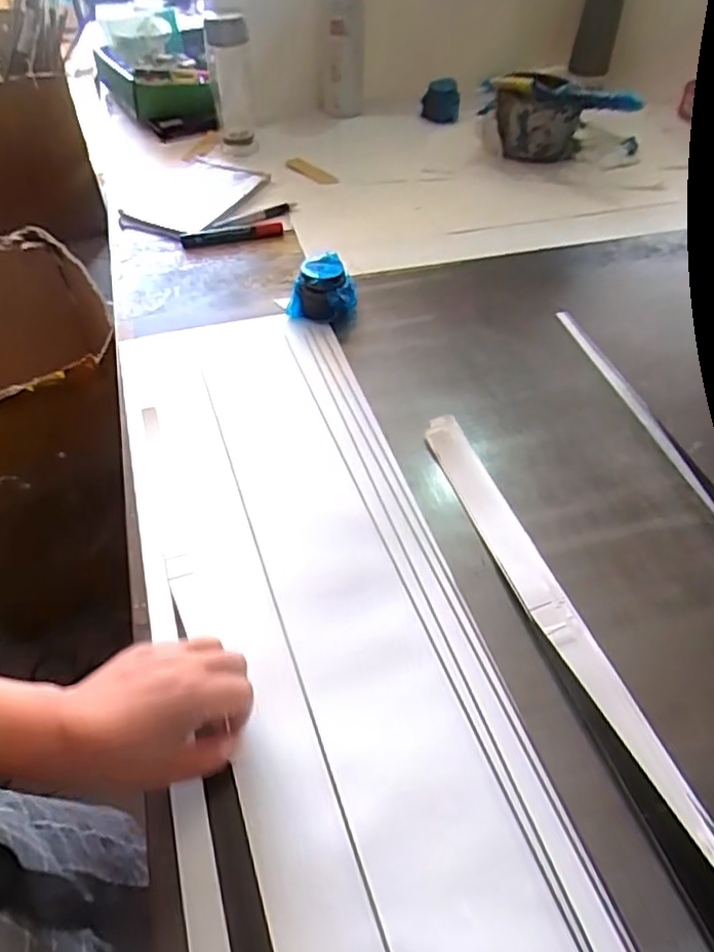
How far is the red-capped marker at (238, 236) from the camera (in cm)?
84.8
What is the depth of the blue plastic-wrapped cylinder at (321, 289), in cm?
71.3
